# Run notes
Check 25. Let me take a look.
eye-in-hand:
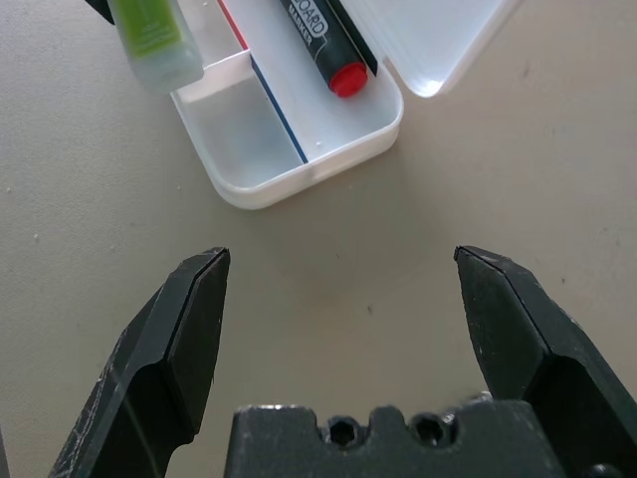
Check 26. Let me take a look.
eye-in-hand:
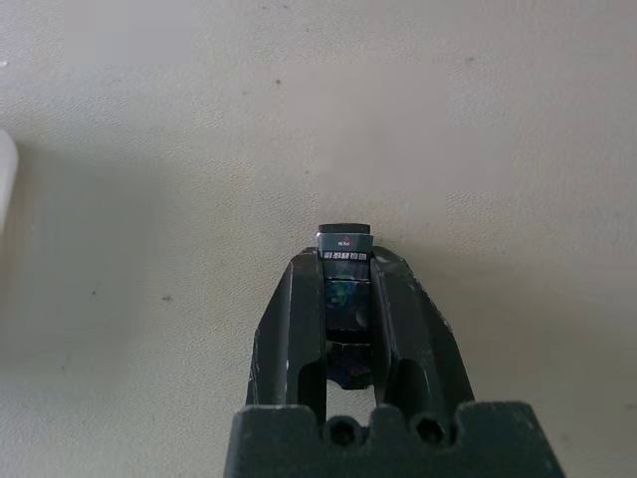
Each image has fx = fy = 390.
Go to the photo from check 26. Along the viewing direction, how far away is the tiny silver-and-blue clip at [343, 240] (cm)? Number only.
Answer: 10.9
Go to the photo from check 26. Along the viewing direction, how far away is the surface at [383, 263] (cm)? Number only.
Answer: 10.3
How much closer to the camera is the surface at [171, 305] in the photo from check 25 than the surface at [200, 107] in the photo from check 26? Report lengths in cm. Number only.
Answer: 5.0
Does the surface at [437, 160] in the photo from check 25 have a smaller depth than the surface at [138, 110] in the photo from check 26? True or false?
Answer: False
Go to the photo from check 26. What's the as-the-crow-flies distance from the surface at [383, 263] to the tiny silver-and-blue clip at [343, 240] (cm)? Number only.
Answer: 1.3
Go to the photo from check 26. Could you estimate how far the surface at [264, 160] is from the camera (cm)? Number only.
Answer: 13.4
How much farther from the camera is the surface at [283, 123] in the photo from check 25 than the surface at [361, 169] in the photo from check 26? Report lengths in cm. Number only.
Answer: 4.1
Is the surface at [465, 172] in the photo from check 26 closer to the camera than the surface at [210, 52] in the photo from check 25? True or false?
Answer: True
